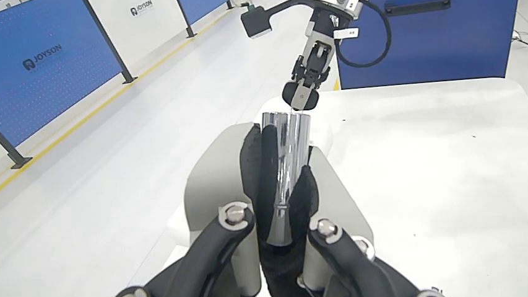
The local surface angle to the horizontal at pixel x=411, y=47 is 89°.
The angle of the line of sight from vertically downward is 56°.
